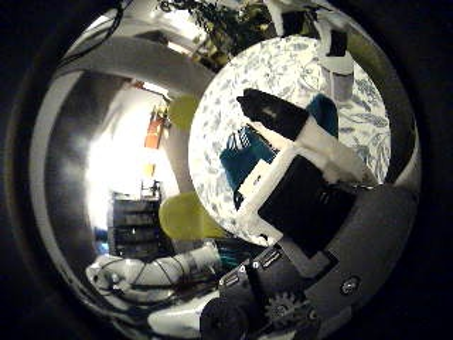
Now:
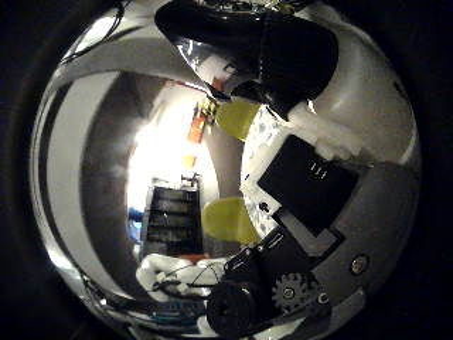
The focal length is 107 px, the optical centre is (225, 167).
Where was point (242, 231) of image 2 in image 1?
[203, 229]
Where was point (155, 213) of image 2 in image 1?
[119, 228]
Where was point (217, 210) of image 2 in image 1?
[173, 208]
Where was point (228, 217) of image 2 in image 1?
[187, 214]
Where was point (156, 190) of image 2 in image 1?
[117, 204]
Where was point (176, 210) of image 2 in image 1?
[140, 223]
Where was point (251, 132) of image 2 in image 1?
[196, 116]
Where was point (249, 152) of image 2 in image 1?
[194, 134]
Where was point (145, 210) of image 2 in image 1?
[108, 227]
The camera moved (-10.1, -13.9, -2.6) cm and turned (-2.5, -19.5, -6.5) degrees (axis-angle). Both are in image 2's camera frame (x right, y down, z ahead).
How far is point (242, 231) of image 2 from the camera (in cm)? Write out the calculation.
Same point in image 1: (203, 229)
Lens distortion: too large to triangulate
Depth by eye ≈ 102.6 cm
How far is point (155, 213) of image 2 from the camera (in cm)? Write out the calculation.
Same point in image 1: (119, 228)
Lens distortion: too large to triangulate
Depth by eye ≈ 310.2 cm
